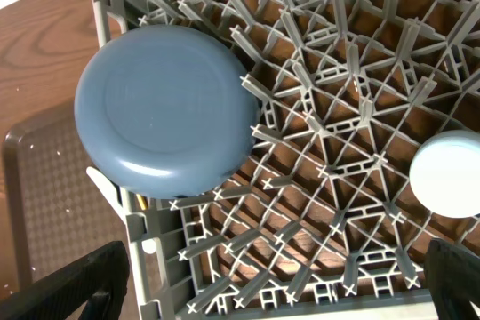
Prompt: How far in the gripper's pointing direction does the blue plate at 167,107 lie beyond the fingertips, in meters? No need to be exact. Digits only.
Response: 0.21

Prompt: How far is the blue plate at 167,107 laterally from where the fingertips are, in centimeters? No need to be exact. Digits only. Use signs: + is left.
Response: 11

